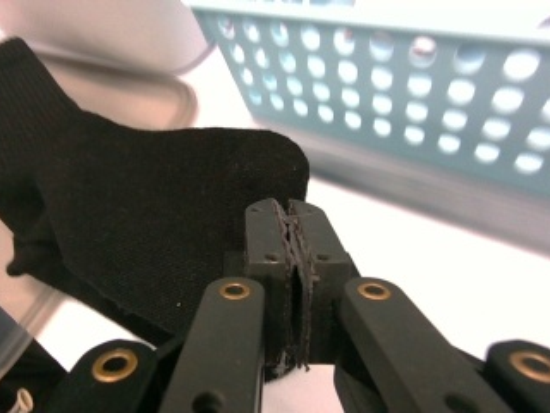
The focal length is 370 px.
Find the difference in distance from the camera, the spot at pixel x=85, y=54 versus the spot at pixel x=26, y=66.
around 8.5 cm
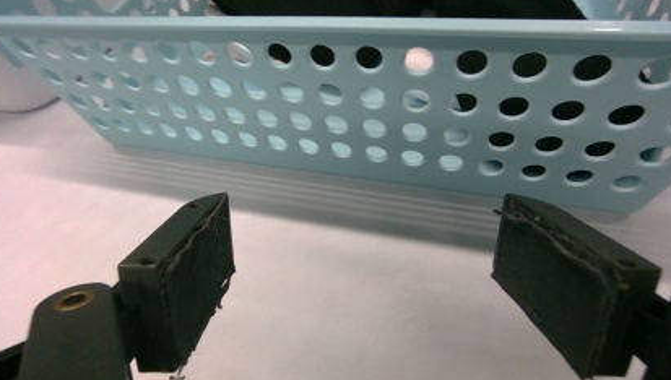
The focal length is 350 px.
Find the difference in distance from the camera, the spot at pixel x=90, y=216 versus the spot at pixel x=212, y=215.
around 9.5 cm
